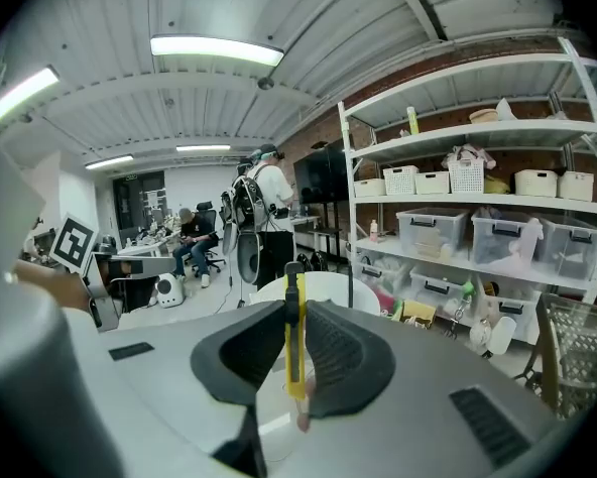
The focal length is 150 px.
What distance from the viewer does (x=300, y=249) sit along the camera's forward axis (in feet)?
10.875

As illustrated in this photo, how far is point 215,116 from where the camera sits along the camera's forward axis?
7.192 feet

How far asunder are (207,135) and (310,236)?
3403mm

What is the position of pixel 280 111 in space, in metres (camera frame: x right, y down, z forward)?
(-0.349, -2.522, 2.438)

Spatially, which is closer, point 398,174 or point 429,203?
point 398,174

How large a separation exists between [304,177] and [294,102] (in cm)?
135.1

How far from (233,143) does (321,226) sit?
3.157m

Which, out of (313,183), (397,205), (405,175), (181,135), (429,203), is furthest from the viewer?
(181,135)

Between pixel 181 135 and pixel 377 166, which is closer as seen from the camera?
pixel 377 166

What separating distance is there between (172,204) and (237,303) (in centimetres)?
453.3

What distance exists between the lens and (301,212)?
8.945ft

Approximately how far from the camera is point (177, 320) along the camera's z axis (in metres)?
1.292

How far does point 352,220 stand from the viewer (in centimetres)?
141.1

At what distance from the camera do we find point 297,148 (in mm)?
2817

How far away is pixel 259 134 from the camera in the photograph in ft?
11.046

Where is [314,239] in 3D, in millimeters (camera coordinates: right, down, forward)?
(305, 11, 2948)

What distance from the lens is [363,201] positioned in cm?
127.1

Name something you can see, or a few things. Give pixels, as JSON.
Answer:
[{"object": "yellow utility knife", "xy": [292, 350]}]
